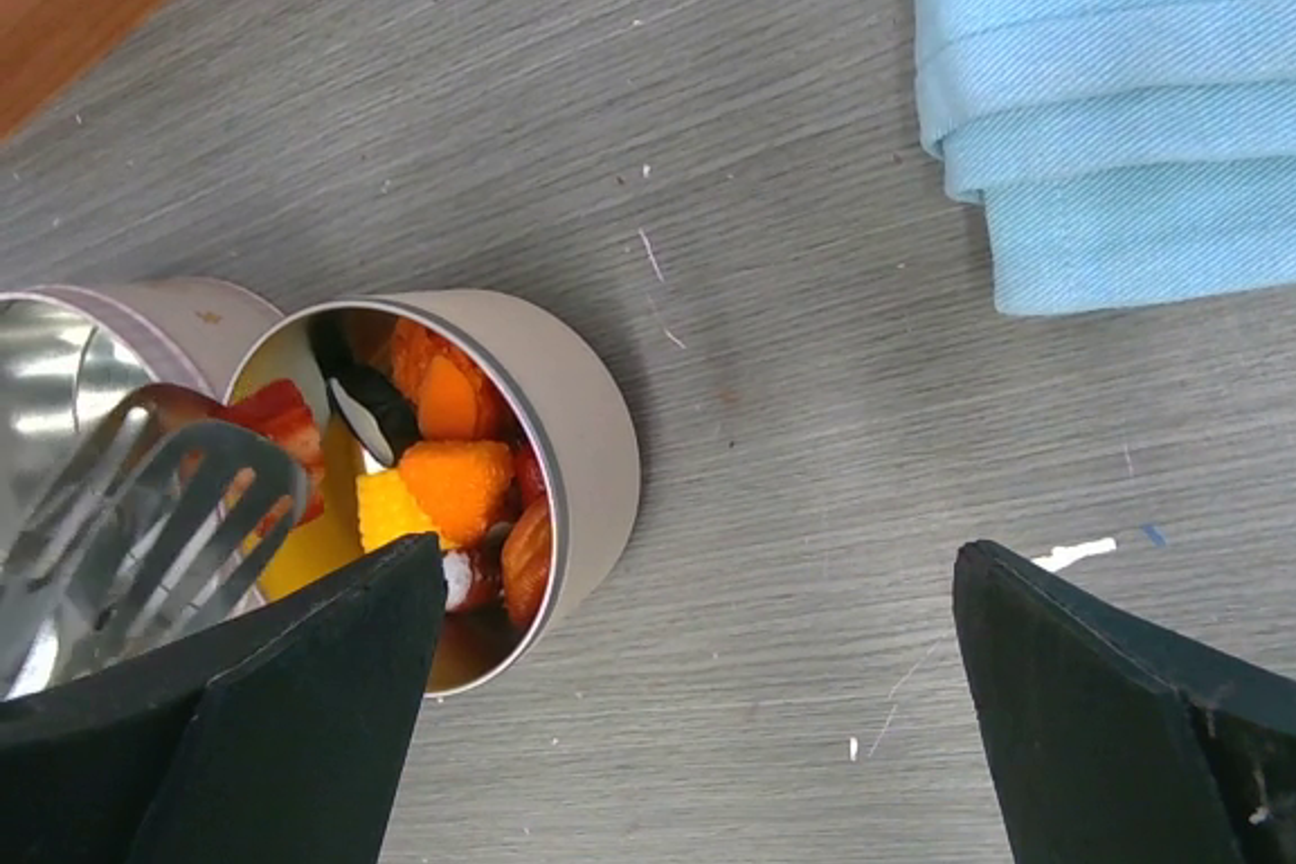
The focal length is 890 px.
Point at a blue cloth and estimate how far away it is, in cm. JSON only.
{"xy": [1182, 93], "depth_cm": 18.0}
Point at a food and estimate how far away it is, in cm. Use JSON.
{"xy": [457, 480], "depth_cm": 25.9}
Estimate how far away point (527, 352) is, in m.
0.237
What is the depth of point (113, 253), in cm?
33.9
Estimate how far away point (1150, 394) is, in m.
0.234
